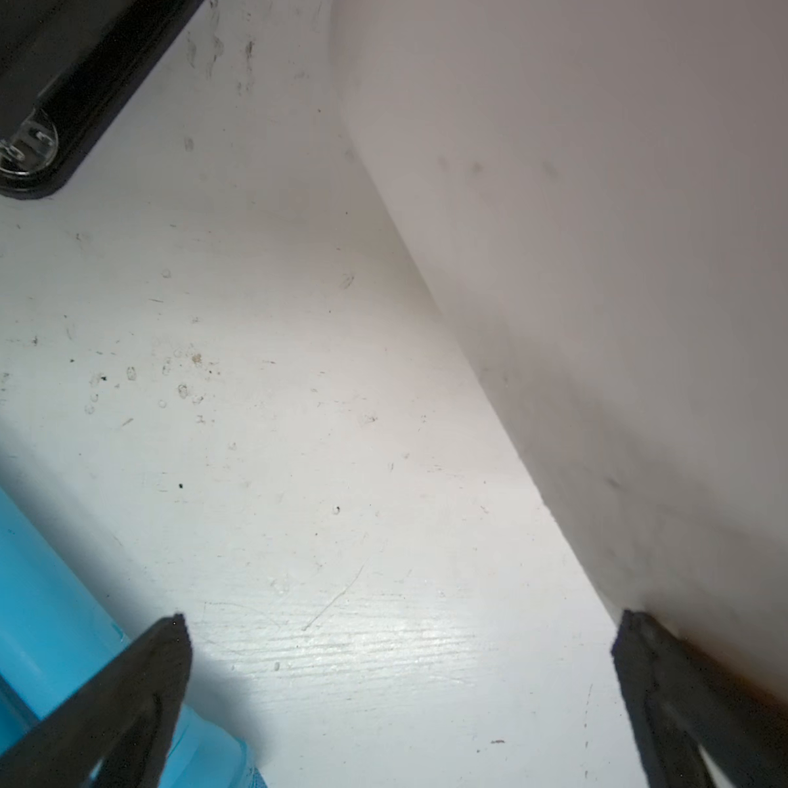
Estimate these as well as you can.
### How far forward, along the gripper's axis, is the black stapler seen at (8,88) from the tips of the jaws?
4.1 inches

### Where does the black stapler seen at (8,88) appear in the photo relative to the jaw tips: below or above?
Above

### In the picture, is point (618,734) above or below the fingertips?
Below

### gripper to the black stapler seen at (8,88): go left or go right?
Left

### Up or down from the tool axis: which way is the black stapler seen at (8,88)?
Up

